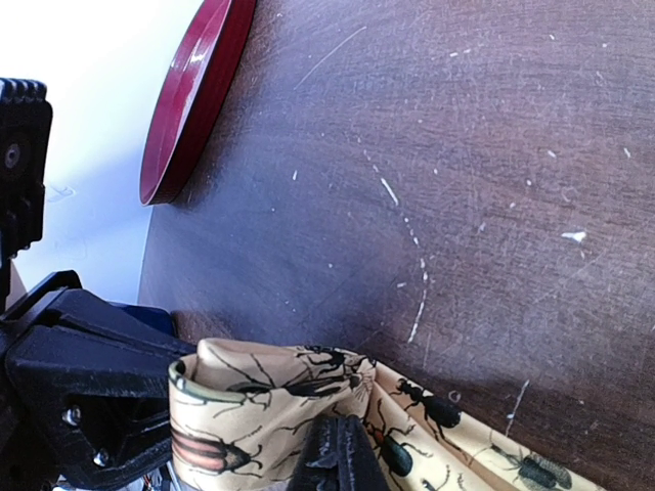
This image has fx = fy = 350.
How far from the camera would you say the point at (x=71, y=20) is (millimeters)? Format: JSON
Answer:
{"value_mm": 342}
closer one? the point at (x=299, y=447) / the point at (x=219, y=297)
Format: JSON
Answer:
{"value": "point at (x=299, y=447)"}
I need to know: is the point at (x=324, y=407) over 130mm from the camera? Format: JSON
Answer:
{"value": false}
Camera distance of the point at (x=416, y=378) (millimeters)? Format: JSON
Answer:
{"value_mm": 93}
Now find how far the point at (x=71, y=20) is from the point at (x=330, y=479). [millimeters] Format: JSON
Answer:
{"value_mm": 614}
Determine the distance from the point at (x=299, y=447) to the point at (x=416, y=378). [millimeters] Format: JSON
Answer:
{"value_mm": 38}
Would you say the point at (x=330, y=479) or the point at (x=53, y=191) is farther from the camera? Format: JSON
Answer:
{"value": "point at (x=53, y=191)"}
